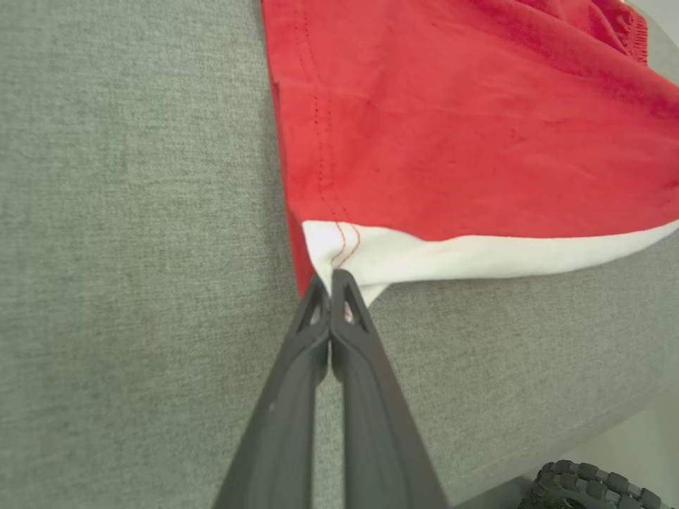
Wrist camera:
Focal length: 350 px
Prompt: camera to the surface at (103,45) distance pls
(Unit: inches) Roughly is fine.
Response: 4 inches

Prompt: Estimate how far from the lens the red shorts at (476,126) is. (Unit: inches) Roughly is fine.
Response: 6 inches

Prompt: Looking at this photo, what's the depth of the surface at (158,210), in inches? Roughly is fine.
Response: 4 inches

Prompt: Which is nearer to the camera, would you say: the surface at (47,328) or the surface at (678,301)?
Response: the surface at (47,328)

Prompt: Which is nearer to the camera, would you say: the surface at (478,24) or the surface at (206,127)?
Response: the surface at (206,127)

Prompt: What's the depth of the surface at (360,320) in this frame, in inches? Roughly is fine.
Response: 3 inches

